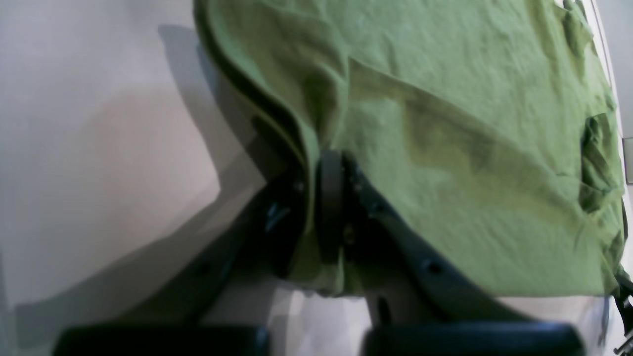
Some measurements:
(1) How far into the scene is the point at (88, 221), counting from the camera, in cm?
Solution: The depth is 8.0 cm.
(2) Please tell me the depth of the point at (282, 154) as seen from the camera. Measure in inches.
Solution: Approximately 4.2 in.
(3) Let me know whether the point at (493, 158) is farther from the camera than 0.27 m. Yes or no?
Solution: No
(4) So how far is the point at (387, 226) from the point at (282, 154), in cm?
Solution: roughly 5.2 cm
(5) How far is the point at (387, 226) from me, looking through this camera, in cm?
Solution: It's roughly 7.6 cm from the lens.
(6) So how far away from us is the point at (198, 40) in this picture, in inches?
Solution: 3.9 in from the camera.
